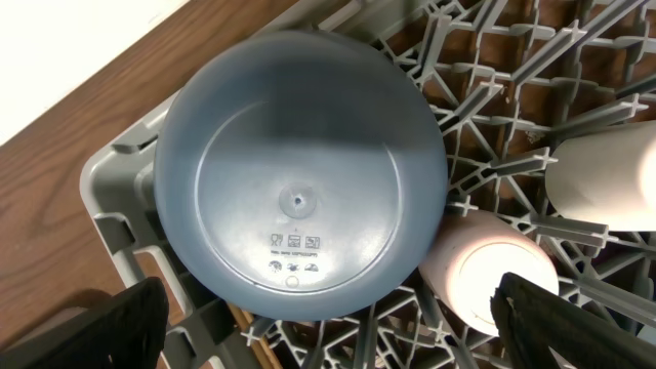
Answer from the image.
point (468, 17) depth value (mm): 269
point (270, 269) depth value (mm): 201
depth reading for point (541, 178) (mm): 261
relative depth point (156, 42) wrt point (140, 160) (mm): 87
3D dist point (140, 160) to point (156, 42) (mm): 160
